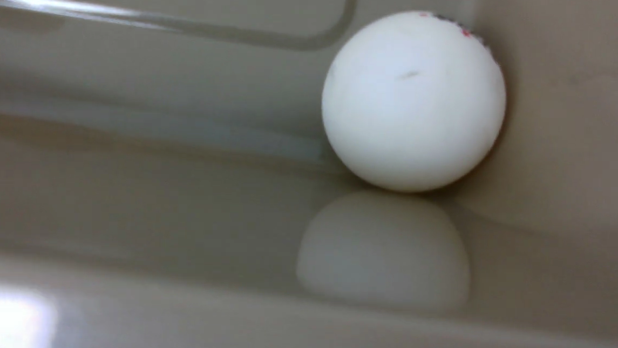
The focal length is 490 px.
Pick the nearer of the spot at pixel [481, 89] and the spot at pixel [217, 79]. the spot at pixel [481, 89]
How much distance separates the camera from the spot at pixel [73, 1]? 135 mm
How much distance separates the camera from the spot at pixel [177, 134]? 129 mm
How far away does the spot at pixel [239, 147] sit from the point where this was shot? 128 mm
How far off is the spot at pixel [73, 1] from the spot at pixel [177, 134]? 47 mm
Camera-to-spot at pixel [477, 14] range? 129 mm
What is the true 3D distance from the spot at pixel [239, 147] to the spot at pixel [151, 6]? 46 mm
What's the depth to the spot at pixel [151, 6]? 135 mm
